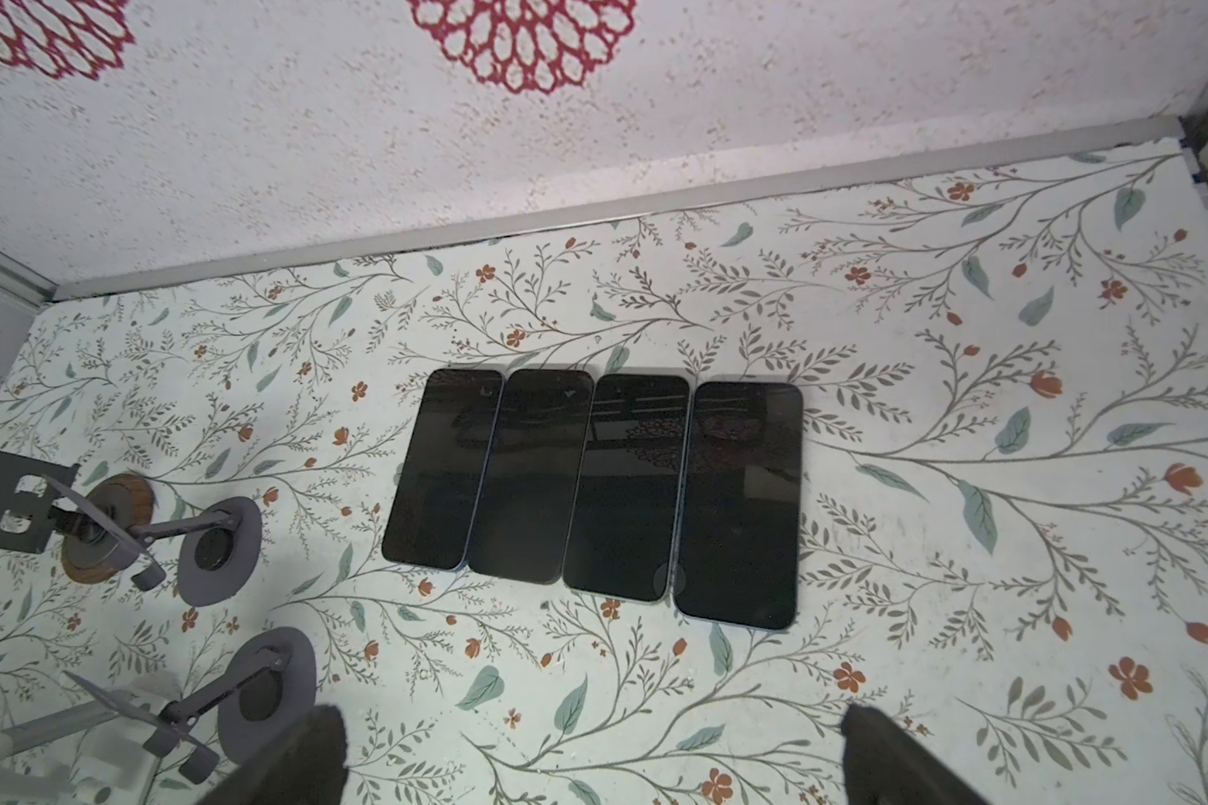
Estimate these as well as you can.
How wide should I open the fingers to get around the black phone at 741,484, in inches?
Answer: 2.7 in
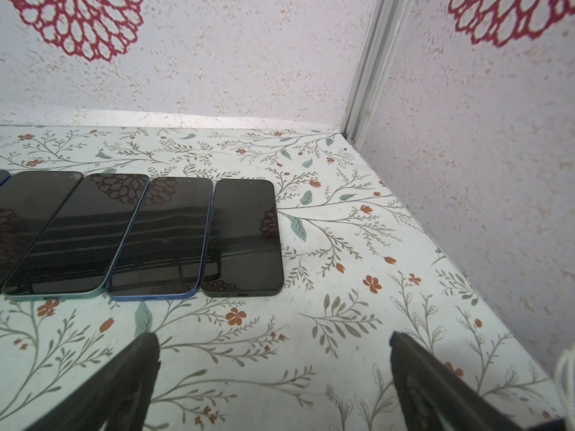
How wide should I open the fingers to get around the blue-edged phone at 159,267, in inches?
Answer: 2.8 in
